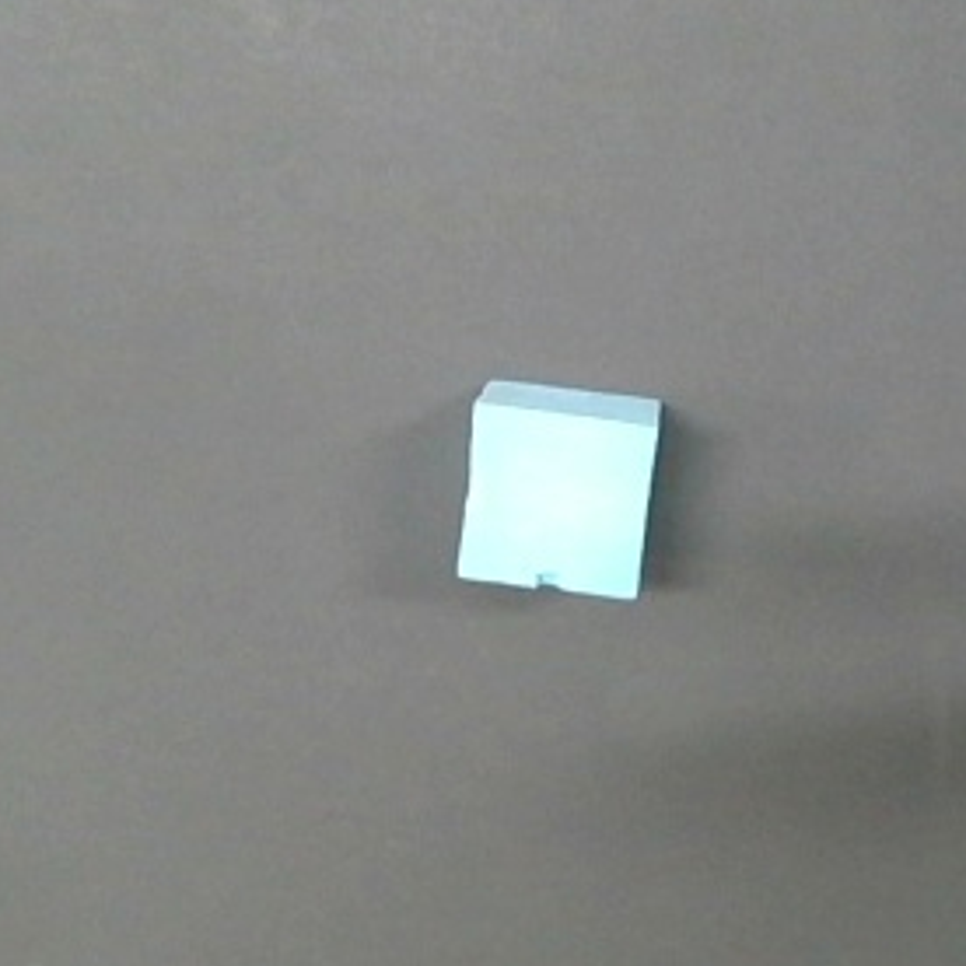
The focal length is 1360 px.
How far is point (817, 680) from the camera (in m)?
0.522
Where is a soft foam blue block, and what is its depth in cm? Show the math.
Position in the image: (565, 456)
Endpoints: (469, 478), (650, 500)
Apparent span = sqrt((650 - 469)^2 + (500 - 478)^2) = 182 px
Real span ≈ 6.0 cm
Depth = focal length * real span / apparent span = 1360 * 6.0 / 182 = 44.8 cm
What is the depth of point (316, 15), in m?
0.458
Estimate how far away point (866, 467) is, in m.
0.500
